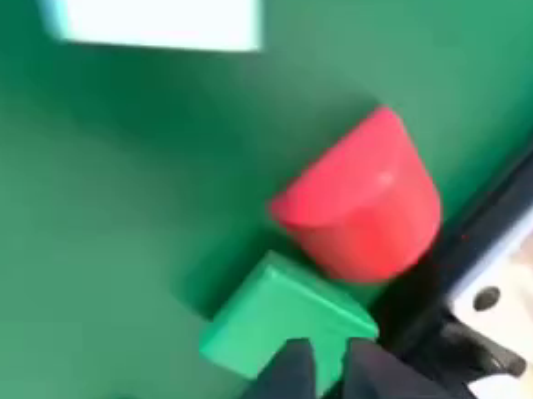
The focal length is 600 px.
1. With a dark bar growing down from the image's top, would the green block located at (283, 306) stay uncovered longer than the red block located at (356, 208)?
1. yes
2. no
1.
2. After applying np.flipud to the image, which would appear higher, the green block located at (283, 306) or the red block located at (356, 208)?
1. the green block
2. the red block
1.
